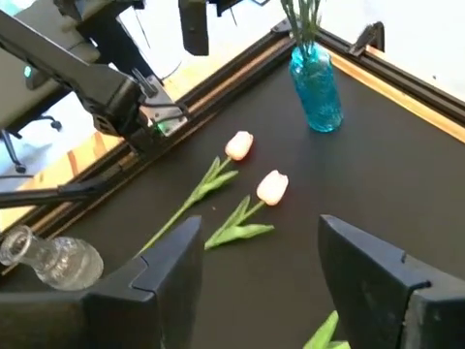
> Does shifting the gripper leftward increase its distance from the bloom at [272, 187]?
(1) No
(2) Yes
(2) Yes
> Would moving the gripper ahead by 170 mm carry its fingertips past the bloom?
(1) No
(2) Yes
(1) No
